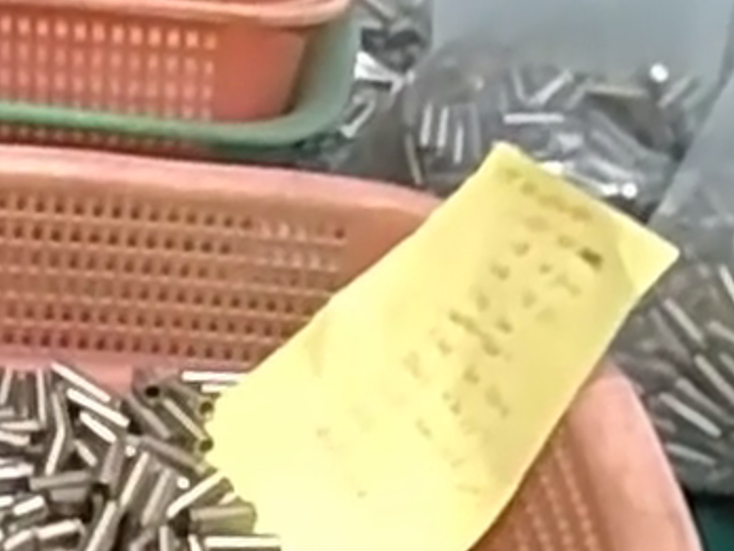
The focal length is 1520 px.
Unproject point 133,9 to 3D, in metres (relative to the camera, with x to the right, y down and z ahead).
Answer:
(-0.073, -0.083, 0.470)

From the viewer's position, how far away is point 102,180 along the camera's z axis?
477mm

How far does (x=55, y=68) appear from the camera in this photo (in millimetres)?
492

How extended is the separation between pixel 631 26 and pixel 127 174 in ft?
0.630

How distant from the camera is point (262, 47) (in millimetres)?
495

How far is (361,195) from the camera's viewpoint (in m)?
0.497

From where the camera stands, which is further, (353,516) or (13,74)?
(13,74)

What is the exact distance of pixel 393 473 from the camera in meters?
0.438

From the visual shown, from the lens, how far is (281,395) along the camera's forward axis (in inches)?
18.80

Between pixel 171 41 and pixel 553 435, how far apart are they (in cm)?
17.8

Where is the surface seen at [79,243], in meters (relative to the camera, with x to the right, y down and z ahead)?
(-0.092, -0.010, 0.479)

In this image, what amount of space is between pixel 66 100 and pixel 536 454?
0.200 m

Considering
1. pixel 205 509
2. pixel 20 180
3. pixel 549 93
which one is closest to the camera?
pixel 205 509

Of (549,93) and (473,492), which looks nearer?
(473,492)

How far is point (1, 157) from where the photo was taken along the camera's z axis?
471mm

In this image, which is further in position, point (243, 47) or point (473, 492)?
point (243, 47)

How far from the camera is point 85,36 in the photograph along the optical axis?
1.573 feet

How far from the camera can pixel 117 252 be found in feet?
1.585

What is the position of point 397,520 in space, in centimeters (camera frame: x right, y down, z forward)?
(0.8, 6.8, 42.7)

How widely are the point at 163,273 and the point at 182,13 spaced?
3.30 inches

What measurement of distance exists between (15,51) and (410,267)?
0.145 m

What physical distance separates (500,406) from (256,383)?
0.298ft

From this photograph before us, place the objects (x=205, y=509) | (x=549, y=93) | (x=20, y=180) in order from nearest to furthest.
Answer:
(x=205, y=509), (x=20, y=180), (x=549, y=93)
